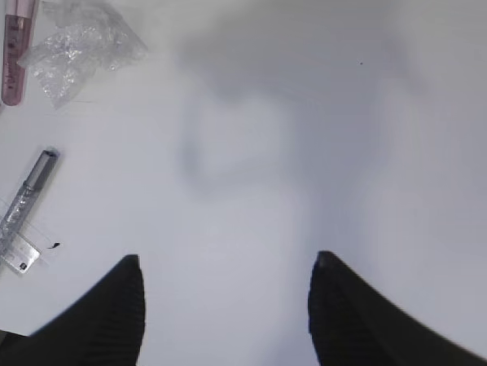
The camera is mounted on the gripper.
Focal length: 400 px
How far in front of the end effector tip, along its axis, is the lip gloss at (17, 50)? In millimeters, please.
235 mm
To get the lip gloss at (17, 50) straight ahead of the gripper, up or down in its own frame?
up
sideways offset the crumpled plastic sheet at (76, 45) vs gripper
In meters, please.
left by 0.111 m
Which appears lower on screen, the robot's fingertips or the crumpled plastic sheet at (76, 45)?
the robot's fingertips
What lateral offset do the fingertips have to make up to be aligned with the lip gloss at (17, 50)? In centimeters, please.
left by 15.7 cm
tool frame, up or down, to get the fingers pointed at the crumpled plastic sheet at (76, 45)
up
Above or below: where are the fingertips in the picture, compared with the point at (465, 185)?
below
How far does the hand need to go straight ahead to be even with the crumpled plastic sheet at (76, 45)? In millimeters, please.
234 mm
